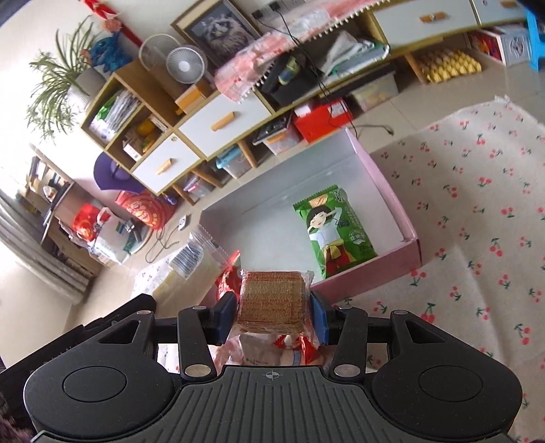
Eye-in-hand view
the green snack bag @ [332, 228] depth from viewpoint (cm) ... 21.8
farther object (the cherry-print cloth @ [477, 205] | point [94, 263]) ... point [94, 263]
depth to point [169, 251] (cm) ... 126.1
point [117, 228] range from camera (cm) ... 158.3
point [186, 135] camera depth (cm) ... 100.5
